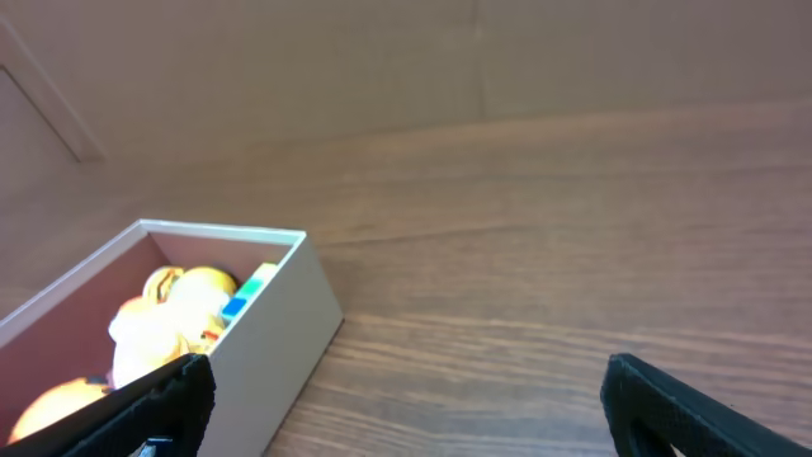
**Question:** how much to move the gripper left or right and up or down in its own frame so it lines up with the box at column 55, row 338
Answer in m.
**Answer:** left: 0.27, down: 0.14

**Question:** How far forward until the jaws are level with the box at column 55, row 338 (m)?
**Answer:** 0.18

